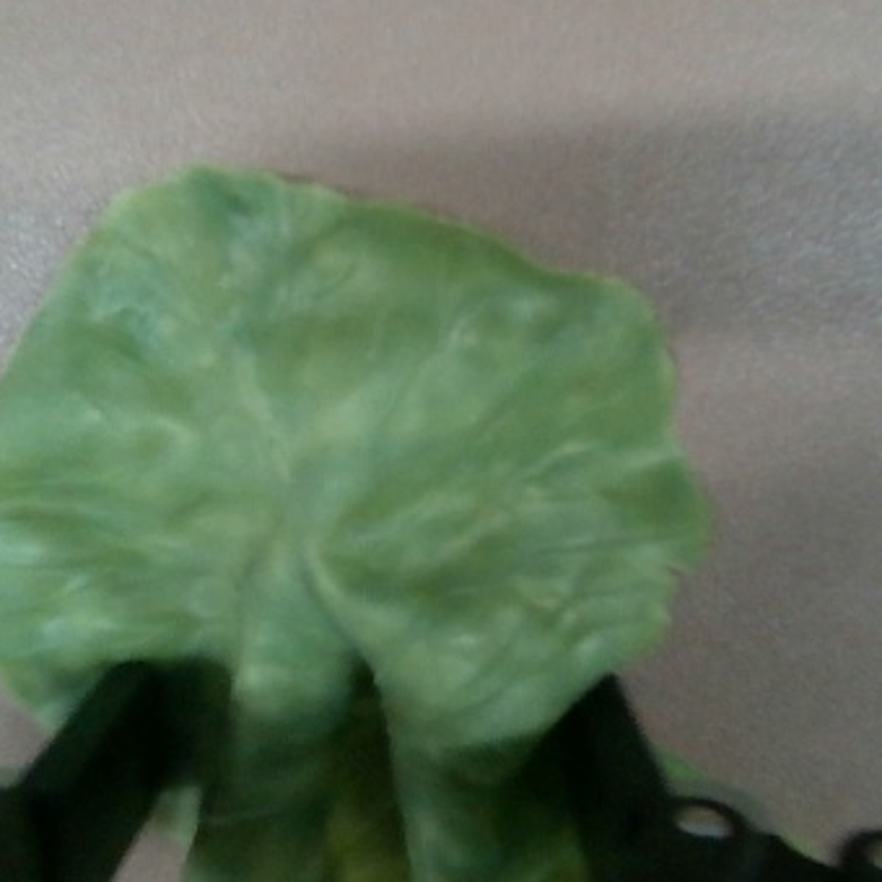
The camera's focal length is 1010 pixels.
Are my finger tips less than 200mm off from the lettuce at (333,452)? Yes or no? yes
